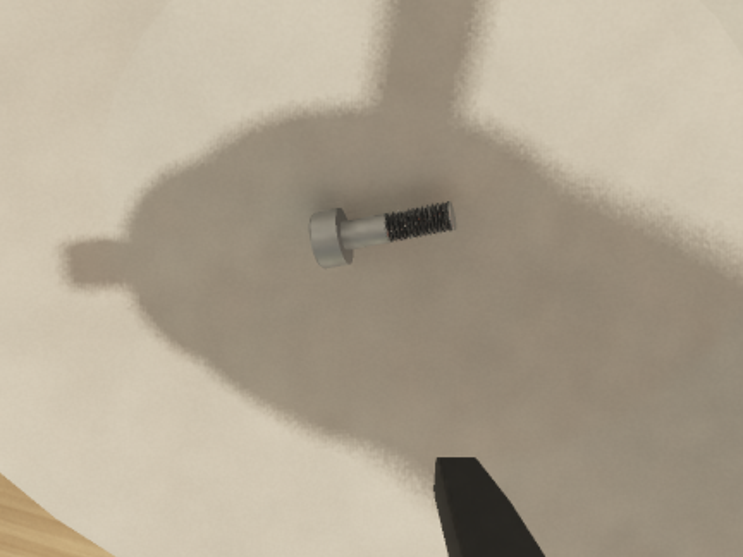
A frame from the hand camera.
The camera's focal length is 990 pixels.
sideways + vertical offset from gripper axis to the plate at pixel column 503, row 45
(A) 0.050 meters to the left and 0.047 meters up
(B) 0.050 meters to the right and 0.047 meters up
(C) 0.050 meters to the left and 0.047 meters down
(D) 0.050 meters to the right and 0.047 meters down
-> (B)
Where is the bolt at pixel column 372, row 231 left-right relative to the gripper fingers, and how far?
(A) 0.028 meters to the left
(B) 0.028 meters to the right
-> (B)
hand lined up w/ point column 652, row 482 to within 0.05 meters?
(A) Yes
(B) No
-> (B)
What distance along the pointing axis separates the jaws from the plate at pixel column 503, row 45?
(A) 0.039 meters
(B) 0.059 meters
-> (B)
